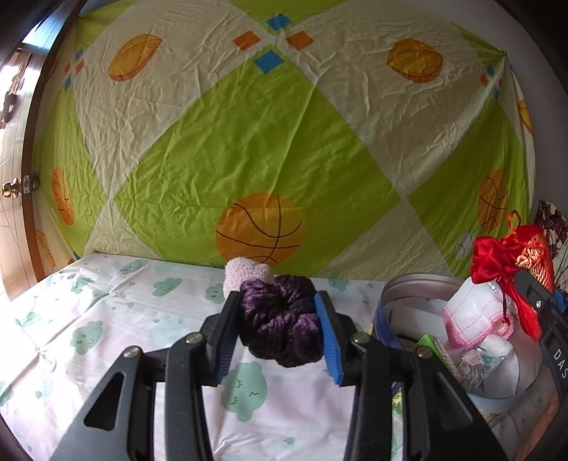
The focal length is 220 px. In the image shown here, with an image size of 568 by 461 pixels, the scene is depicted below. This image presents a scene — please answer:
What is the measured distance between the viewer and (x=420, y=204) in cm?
34.8

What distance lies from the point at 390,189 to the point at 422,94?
0.208 meters

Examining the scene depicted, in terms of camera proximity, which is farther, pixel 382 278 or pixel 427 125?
pixel 382 278

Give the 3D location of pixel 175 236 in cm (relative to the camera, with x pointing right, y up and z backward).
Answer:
(-18.7, 1.0, -36.9)

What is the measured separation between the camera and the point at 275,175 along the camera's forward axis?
32.1cm

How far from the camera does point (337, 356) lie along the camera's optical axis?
0.233 ft

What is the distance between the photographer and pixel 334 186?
32.6 cm

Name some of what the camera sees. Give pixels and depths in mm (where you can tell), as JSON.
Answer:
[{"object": "white cloth", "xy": [472, 312]}, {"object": "bed", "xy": [107, 319], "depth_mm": 219}, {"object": "tin", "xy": [391, 294], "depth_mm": 284}, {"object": "scrunchie", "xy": [280, 319], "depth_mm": 101}]

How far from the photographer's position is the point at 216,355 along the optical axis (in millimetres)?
70

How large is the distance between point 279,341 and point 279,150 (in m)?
0.283

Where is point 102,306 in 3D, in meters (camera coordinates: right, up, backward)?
(-0.267, -0.099, -0.240)

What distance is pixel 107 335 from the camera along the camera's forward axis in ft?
0.635

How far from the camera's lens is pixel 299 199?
1.097ft

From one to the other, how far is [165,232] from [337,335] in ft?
1.223

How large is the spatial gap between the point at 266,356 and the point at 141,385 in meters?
0.062

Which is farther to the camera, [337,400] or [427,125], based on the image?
[427,125]

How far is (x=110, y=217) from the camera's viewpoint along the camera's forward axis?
0.361m
